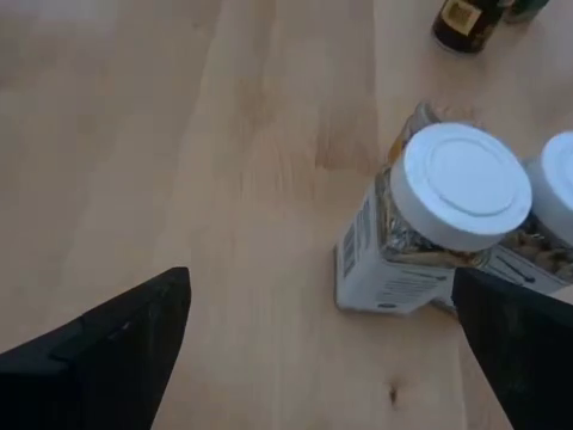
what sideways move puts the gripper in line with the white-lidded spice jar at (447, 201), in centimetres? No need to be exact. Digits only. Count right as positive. 4
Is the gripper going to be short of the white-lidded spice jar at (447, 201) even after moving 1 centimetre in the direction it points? yes
